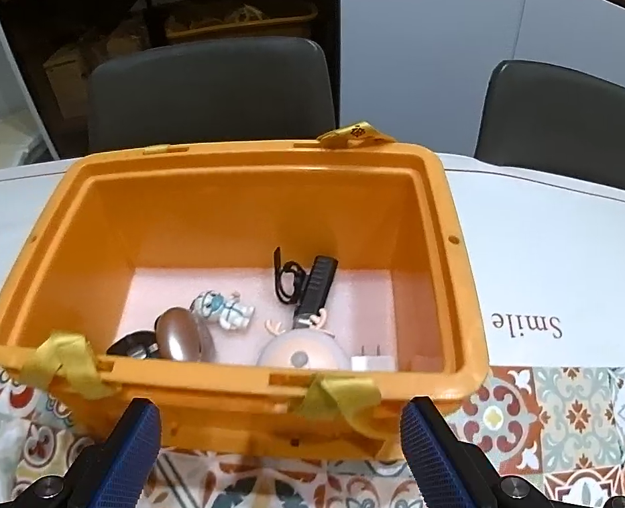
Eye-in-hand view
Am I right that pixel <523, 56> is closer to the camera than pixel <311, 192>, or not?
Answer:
No.
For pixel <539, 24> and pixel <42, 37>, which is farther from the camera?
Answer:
Pixel <42, 37>.
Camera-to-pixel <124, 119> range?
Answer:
57.0 cm.
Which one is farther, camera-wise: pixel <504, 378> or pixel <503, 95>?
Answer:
Pixel <503, 95>.
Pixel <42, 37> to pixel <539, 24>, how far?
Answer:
126.5 cm.
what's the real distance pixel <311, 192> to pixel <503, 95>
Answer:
34.6 cm.
